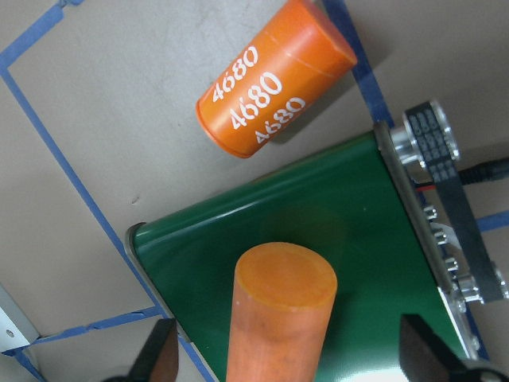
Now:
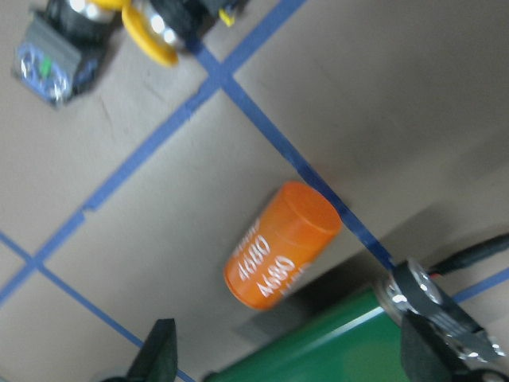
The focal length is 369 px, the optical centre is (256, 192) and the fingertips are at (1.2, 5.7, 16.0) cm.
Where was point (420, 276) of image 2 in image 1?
[445, 119]
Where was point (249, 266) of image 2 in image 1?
[227, 84]
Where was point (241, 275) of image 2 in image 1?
[214, 97]
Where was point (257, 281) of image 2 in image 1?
[231, 105]
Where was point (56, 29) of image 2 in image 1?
out of view
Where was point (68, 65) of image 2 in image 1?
out of view
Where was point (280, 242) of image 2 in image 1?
[274, 50]
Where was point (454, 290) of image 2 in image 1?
[476, 211]
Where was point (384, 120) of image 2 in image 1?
out of view
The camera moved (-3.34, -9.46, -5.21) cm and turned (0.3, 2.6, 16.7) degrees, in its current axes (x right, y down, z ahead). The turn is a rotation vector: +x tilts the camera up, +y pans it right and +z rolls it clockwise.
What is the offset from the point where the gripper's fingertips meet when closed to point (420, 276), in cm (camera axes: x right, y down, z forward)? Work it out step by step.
Same point in image 1: (445, 119)
Lens distortion: small
With the camera's turn undone = (445, 119) rotated by (-0.3, -2.6, -16.7) degrees = (397, 75)
Parallax in y = 75 - 276 = -201 px
Pixels from centre = 75 - 192 = -117 px
Depth = (focal length × move down - pixels from centre × move ahead) / parallax = (369 × (-9.46) - (-117) × (-5.21)) / (-201) = (-3490.74 - 609.57) / (-201) = -4100.31 / (-201) = 20.4 cm
Right of the camera = (x - centre x) × depth / focal length = (420 - 256) × 20.4 / 369 = 9.1 cm
Down from the camera = (y - centre y) × depth / focal length = (276 - 192) × 20.4 / 369 = 4.6 cm
From the fingertips = (right, down, depth) - fingertips = (9.1, 4.6, 20.4) - (1.2, 5.7, 16.0) = (7.9, -1.1, 4.4) cm
If I closed now, would that point be between the fingertips? no
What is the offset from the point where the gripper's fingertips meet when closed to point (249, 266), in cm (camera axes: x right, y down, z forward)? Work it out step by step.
Same point in image 1: (227, 84)
Lens distortion: small
With the camera's turn undone = (227, 84) rotated by (-0.3, -2.6, -16.7) degrees = (181, 101)
Parallax in y = 101 - 266 = -165 px
Pixels from centre = 101 - 192 = -91 px
Depth = (focal length × move down - pixels from centre × move ahead) / parallax = (369 × (-9.46) - (-91) × (-5.21)) / (-165) = (-3490.74 - 474.11) / (-165) = -3964.85 / (-165) = 24.0 cm
Right of the camera = (x - centre x) × depth / focal length = (249 - 256) × 24.0 / 369 = -0.5 cm
Down from the camera = (y - centre y) × depth / focal length = (266 - 192) × 24.0 / 369 = 4.8 cm
From the fingertips = (right, down, depth) - fingertips = (-0.5, 4.8, 24.0) - (1.2, 5.7, 16.0) = (-1.7, -0.9, 8.0) cm
If I closed now, would that point be between the fingertips? no
